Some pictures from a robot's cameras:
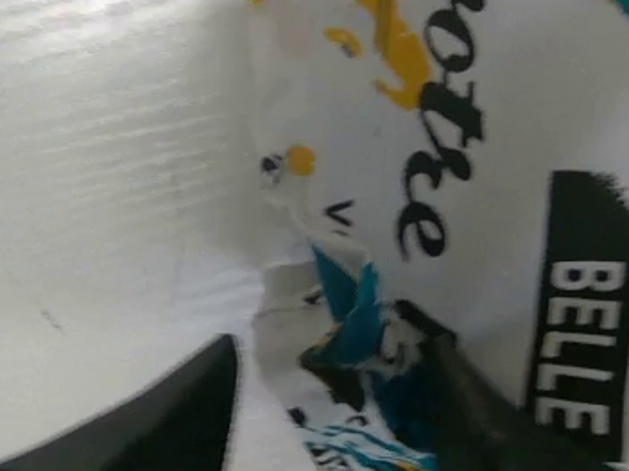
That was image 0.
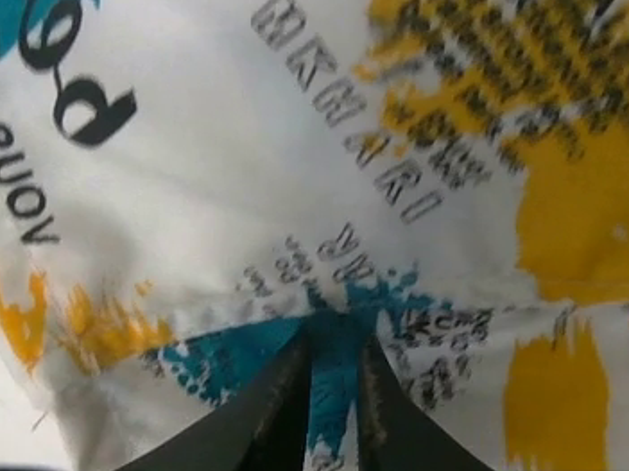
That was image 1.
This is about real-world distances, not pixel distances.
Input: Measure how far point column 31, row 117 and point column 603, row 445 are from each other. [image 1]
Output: 12.3 cm
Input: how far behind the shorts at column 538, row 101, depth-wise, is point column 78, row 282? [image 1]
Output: 3.0 cm
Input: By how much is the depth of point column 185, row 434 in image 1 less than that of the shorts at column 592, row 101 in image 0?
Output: 3.2 cm
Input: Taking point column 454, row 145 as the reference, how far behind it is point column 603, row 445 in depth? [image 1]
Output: 2.4 cm
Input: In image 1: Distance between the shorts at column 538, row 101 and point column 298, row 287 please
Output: 5.3 cm
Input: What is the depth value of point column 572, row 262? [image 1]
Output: 12.0 cm
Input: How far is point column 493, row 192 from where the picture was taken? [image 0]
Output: 13.1 cm
